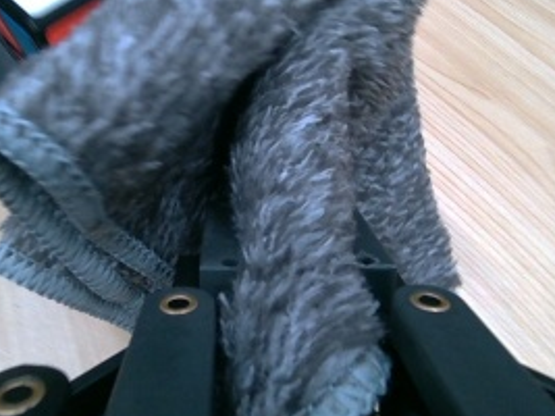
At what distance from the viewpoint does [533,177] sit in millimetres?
235

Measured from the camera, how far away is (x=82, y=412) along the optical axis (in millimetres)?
62

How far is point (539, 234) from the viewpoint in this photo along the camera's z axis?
0.215 metres

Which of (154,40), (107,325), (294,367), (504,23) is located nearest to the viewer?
(294,367)

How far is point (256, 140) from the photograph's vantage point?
0.087 meters

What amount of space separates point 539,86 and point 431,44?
0.067 meters

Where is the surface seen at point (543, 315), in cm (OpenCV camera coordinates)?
(10.7, 4.3, 19.3)

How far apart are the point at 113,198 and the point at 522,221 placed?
20.0 cm

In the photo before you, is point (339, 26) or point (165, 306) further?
point (339, 26)

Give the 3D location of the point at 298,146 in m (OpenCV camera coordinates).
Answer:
(0.004, -0.011, 0.083)

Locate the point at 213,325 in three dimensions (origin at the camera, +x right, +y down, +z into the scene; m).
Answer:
(-0.009, 0.017, 0.065)

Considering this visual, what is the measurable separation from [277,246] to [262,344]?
1.6 centimetres

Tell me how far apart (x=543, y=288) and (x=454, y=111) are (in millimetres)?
106

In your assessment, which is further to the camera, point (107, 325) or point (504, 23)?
point (504, 23)

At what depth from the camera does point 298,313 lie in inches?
2.73

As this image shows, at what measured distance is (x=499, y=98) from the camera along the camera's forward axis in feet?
0.875

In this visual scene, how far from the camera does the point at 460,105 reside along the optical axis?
0.858 ft

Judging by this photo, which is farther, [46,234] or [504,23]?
[504,23]

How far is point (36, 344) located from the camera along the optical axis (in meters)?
0.167

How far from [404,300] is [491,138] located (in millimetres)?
205

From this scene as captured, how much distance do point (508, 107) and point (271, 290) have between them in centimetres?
24.1

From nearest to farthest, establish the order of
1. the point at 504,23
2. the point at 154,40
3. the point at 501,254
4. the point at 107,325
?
the point at 154,40, the point at 107,325, the point at 501,254, the point at 504,23

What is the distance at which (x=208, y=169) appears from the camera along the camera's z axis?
0.095 m
